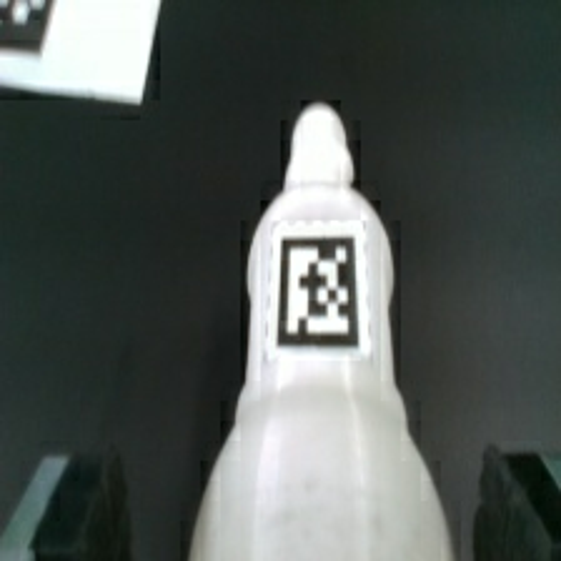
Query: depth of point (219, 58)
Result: That's 7.2 inches.
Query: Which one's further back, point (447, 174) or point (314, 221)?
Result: Point (447, 174) sits farther back.
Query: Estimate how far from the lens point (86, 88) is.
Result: Approximately 7.0 inches.
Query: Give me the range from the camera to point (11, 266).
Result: Point (11, 266) sits about 6.0 inches away.
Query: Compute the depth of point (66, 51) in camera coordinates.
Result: That's 7.2 inches.
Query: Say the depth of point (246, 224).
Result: 6.2 inches, roughly.
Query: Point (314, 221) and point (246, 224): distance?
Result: Best guess: 2.0 inches.
